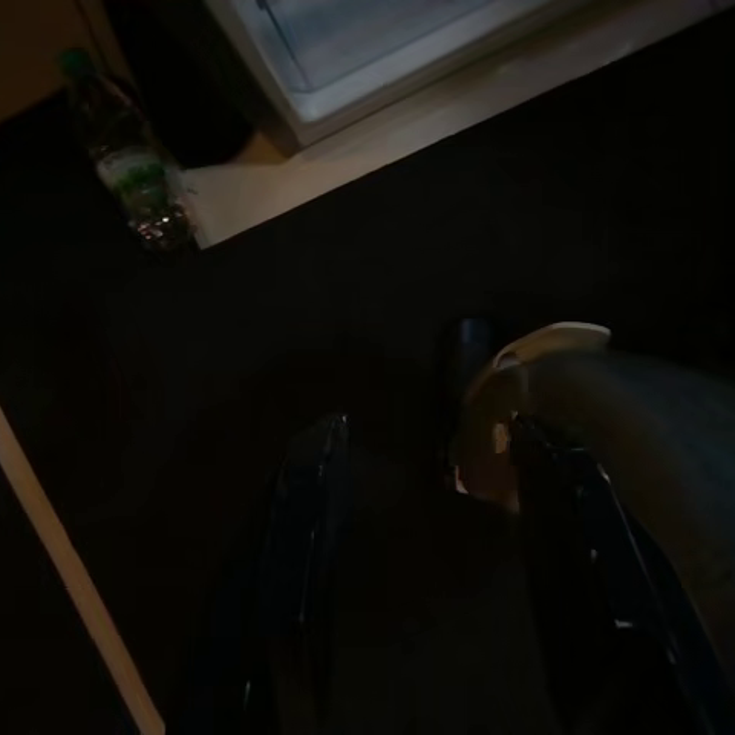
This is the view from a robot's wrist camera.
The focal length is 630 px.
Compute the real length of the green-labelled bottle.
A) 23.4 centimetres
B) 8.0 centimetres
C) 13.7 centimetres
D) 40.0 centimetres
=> A
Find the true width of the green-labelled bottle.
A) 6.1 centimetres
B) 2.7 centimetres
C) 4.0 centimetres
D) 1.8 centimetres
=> A
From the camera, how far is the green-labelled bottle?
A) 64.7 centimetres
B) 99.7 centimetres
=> A
